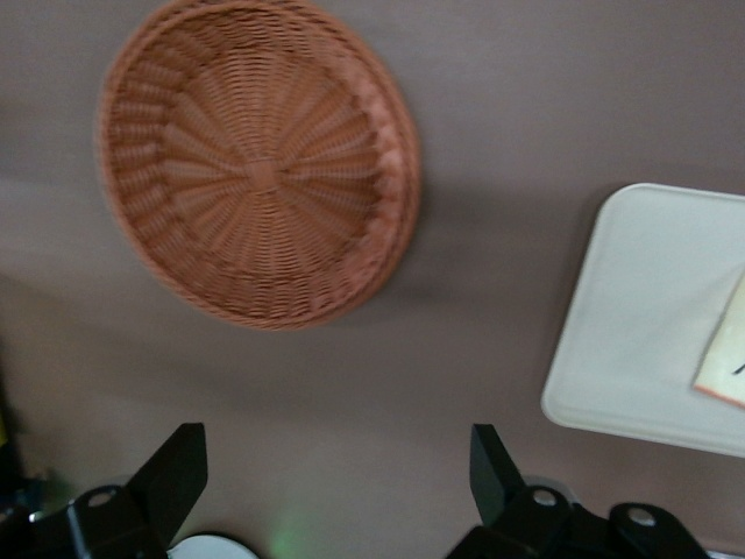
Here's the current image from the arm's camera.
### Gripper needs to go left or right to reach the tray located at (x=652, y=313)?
Right

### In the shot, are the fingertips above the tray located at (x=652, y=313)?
No

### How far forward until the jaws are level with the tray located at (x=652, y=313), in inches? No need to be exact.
11 in

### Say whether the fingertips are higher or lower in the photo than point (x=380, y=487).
Higher

